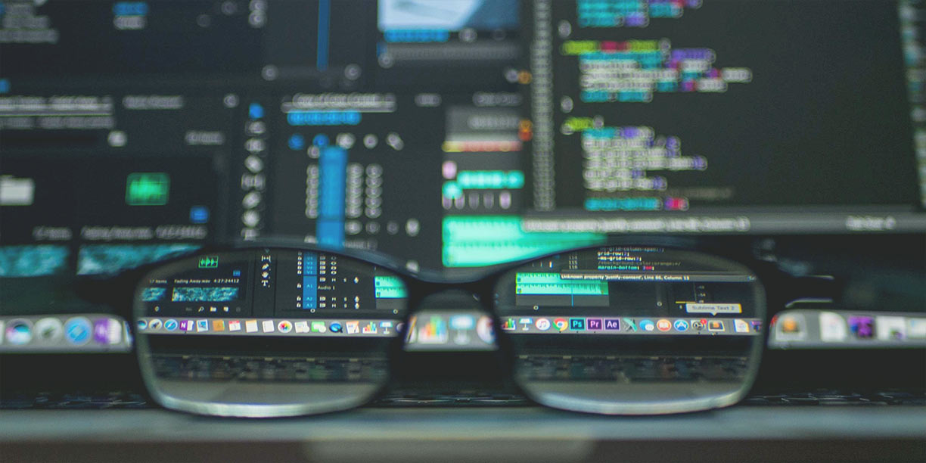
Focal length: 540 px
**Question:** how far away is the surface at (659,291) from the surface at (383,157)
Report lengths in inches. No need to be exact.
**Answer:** 3 in

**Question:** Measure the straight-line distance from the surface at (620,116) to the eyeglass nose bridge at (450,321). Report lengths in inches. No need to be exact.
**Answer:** 3 in

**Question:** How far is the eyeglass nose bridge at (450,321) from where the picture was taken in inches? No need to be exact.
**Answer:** 5 in

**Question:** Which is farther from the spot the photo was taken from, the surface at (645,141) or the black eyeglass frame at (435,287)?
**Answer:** the surface at (645,141)

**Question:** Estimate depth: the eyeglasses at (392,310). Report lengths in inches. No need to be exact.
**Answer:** 4 in

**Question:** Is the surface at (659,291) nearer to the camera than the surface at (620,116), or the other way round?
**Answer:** the surface at (659,291)

